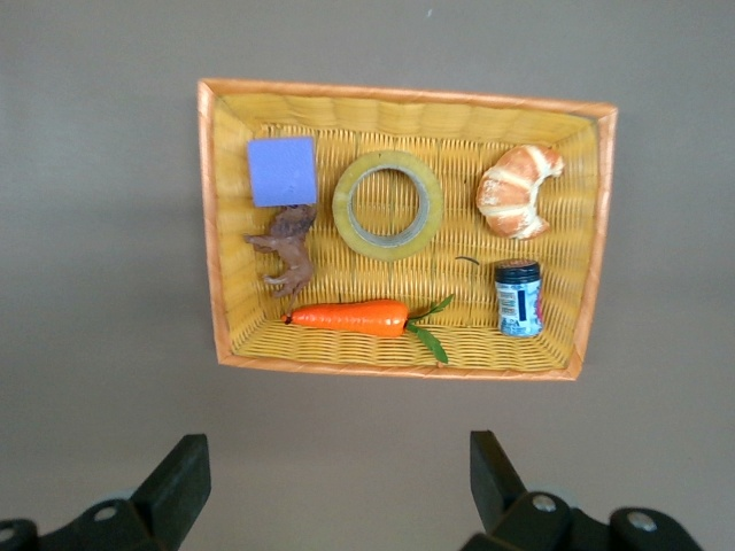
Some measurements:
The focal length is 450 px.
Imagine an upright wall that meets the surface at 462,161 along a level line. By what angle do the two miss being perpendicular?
3 degrees
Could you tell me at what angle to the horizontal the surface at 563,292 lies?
66 degrees
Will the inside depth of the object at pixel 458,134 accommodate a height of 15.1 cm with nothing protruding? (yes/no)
no
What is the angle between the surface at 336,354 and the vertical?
29 degrees
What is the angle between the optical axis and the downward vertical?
13 degrees
